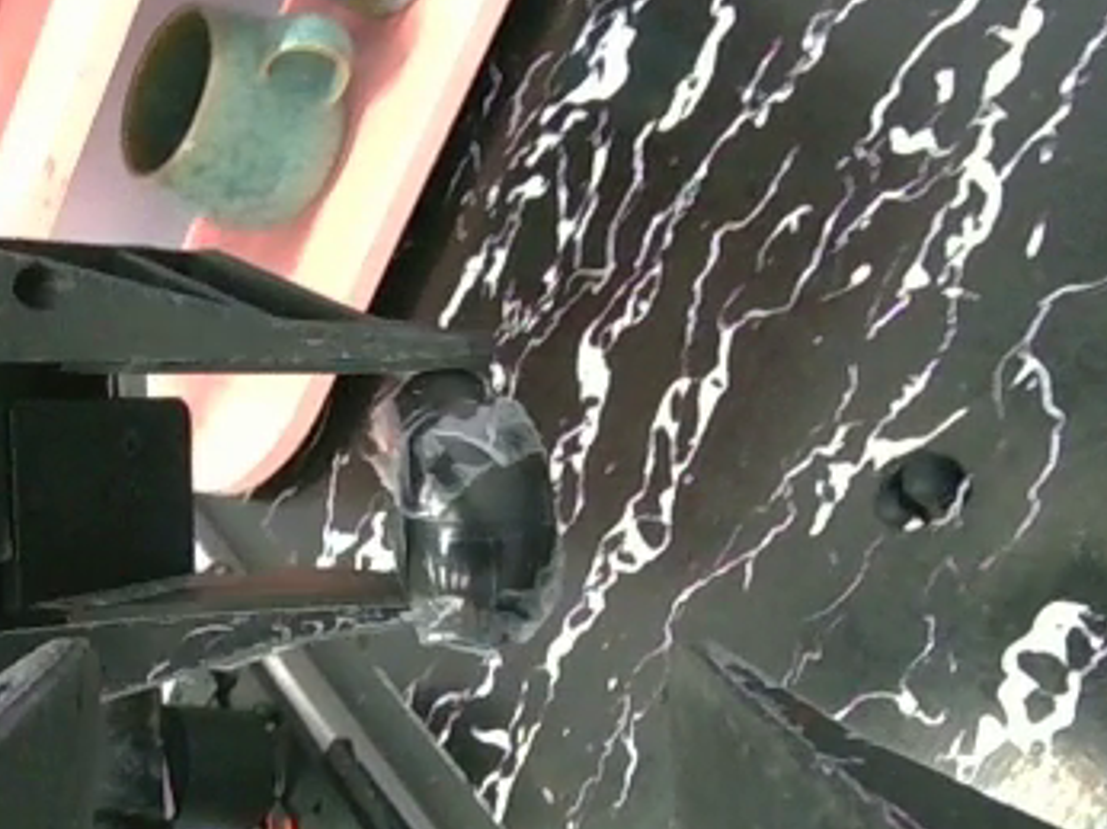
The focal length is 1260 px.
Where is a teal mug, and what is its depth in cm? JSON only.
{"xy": [235, 97], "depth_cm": 59.1}
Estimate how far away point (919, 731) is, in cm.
38.9
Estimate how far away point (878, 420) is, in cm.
41.9
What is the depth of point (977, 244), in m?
0.40
